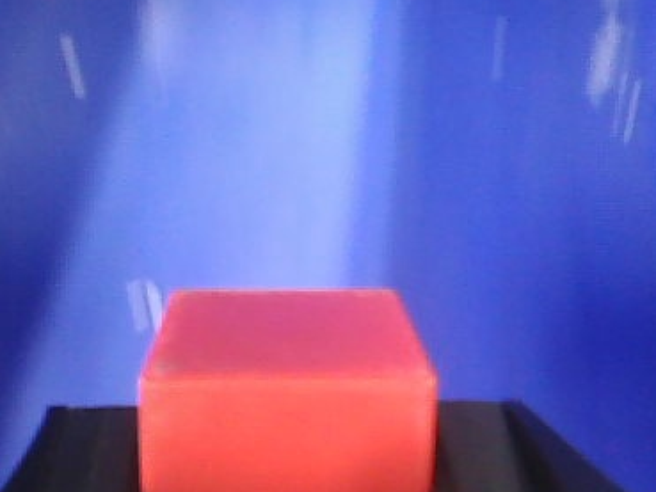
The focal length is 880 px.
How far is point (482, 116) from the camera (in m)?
0.40
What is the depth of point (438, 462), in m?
0.10
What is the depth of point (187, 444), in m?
0.10
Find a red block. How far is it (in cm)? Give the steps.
Location: (288, 402)
Edges: (141, 461), (432, 461)
Size in the image = 432 - 141 = 291 px
Actual size ~ 3.3 cm
Distance from the camera = focal length * actual size / size in the image = 880 * 3.3 / 291 = 10.0 cm
